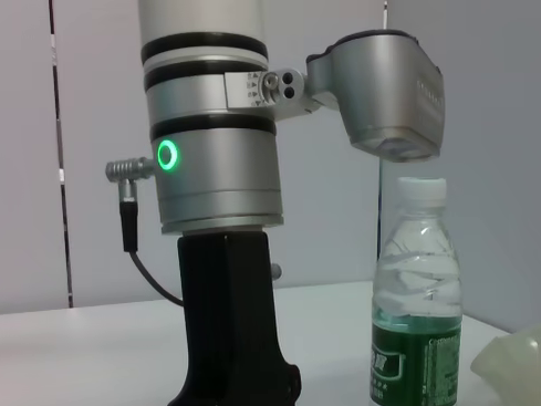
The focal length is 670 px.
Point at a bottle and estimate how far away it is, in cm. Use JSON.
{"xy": [417, 312], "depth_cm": 41.8}
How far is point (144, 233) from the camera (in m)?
0.811
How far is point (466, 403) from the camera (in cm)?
52.8
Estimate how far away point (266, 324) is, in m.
0.291
